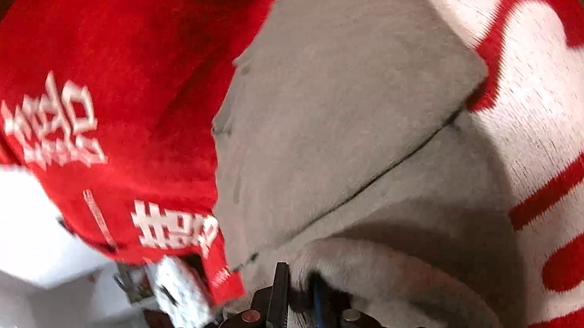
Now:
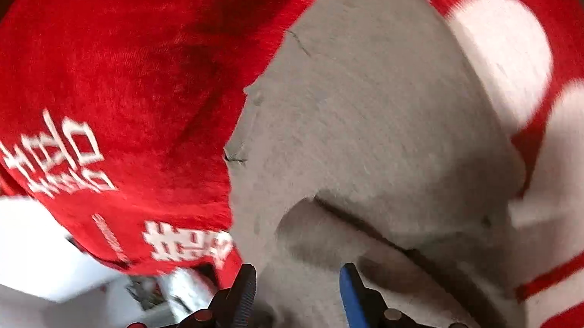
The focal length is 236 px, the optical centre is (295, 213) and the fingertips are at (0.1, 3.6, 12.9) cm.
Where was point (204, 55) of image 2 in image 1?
[198, 25]
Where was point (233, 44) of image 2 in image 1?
[225, 16]
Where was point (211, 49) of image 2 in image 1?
[205, 20]
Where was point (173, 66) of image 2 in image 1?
[169, 34]
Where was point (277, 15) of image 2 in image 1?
out of view
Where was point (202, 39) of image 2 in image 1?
[197, 10]
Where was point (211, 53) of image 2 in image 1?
[204, 23]
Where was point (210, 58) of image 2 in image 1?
[204, 29]
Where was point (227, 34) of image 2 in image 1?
[220, 6]
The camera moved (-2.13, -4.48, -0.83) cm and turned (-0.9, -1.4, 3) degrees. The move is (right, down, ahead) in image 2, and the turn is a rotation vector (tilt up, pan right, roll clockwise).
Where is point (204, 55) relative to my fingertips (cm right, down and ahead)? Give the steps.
Same point in image 1: (198, 25)
Lens distortion: too large to triangulate
Depth: about 19.9 cm
Right of the camera: about -9.9 cm
Down from the camera: about -17.2 cm
Offset = (right, down, depth) - fingertips = (-9.9, -17.2, 19.9) - (0.1, 3.6, 12.9) = (-10.0, -20.8, 7.0) cm
If I closed now, would that point be between the fingertips? no
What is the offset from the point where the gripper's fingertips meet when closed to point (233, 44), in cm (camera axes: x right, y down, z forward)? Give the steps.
Same point in image 1: (225, 16)
Lens distortion: too large to triangulate
Depth: about 19.8 cm
Right of the camera: about -6.7 cm
Down from the camera: about -18.2 cm
Offset = (right, down, depth) - fingertips = (-6.7, -18.2, 19.8) - (0.1, 3.6, 12.9) = (-6.8, -21.8, 6.9) cm
If I closed now, would that point be between the fingertips? no
